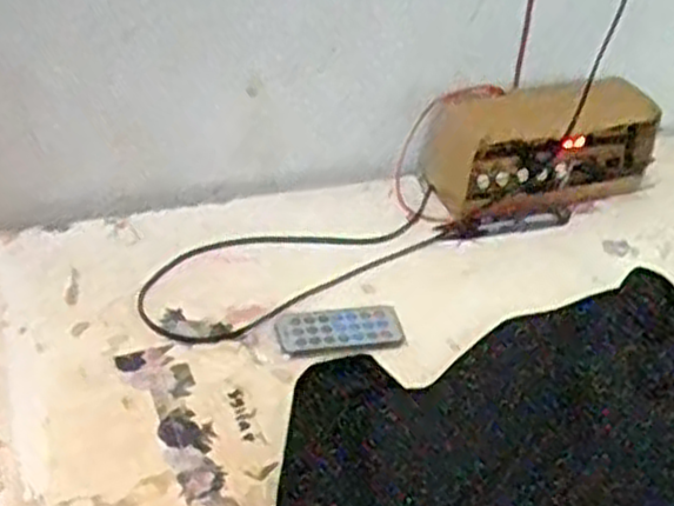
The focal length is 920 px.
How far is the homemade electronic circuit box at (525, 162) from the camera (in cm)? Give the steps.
Opposite edges: (419, 162), (657, 129)
Real size across the view ≈ 20.2 cm
Apparent size = √((657 - 419)² + (162 - 129)²) = 240 px
Depth = focal length · real size / apparent size = 920 · 20.2 / 240 = 77.4 cm
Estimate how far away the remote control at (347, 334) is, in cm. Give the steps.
Opposite edges: (275, 337), (400, 323)
Real size across the view ≈ 8.7 cm
Apparent size = √((400 - 275)² + (337 - 323)²) = 126 px
Depth = focal length · real size / apparent size = 920 · 8.7 / 126 = 63.5 cm
